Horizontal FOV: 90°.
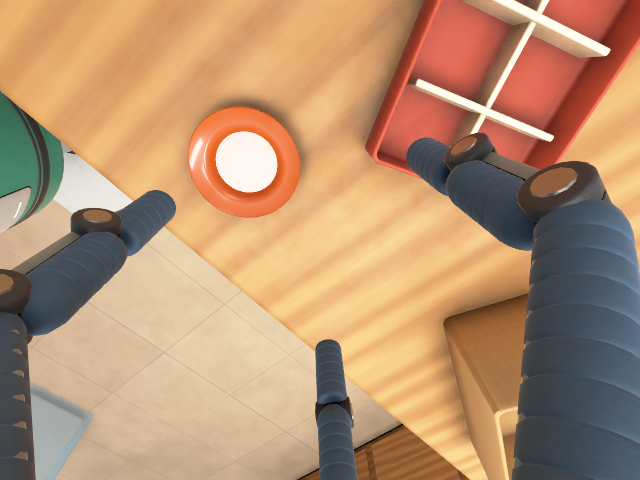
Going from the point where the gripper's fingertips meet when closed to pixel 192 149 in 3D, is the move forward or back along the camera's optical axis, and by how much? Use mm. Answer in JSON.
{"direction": "forward", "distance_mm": 143}

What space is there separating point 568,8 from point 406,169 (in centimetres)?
19.3

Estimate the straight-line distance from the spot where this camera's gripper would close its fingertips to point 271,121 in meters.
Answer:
0.180

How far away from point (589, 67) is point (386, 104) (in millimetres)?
190

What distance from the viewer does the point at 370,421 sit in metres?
1.964

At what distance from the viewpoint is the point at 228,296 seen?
4.935ft

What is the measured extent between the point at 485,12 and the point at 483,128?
9.8 cm

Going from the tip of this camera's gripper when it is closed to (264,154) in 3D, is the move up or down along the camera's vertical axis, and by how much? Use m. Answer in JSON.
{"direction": "up", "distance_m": 0.090}

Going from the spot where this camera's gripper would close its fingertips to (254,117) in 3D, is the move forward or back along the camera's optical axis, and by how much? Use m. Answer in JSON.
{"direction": "forward", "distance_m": 0.133}

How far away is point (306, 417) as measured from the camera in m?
1.923

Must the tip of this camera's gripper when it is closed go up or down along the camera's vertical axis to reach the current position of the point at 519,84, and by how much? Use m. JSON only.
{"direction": "up", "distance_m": 0.151}

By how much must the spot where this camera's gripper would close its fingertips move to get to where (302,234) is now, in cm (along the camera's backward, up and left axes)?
(-20.8, 1.0, 1.2)

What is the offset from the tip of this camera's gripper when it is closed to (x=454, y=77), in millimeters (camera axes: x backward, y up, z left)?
(-135, 155, -134)

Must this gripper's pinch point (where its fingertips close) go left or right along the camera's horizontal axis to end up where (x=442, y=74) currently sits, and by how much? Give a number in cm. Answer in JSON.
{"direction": "right", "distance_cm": 12.2}

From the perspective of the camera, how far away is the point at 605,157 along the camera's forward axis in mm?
348

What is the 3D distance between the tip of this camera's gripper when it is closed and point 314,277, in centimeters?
24.0

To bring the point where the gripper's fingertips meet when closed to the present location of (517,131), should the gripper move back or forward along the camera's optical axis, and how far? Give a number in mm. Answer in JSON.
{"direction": "forward", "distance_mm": 160}

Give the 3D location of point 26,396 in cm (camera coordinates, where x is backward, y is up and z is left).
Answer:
(-6.4, -3.1, 5.8)

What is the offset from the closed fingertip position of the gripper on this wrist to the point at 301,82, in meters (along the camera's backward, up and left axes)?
(-0.137, 0.151, 0.009)

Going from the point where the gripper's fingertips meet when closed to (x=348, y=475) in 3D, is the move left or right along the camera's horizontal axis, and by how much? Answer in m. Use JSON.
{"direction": "right", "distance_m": 0.020}
